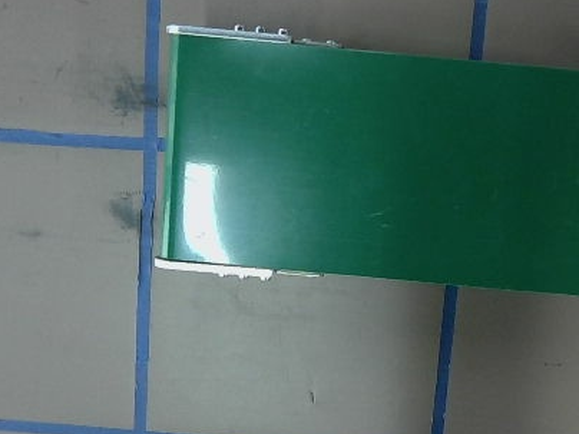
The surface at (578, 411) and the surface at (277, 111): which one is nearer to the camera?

surface at (277, 111)

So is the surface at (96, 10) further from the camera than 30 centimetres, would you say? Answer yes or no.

yes

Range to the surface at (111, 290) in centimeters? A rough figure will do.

54

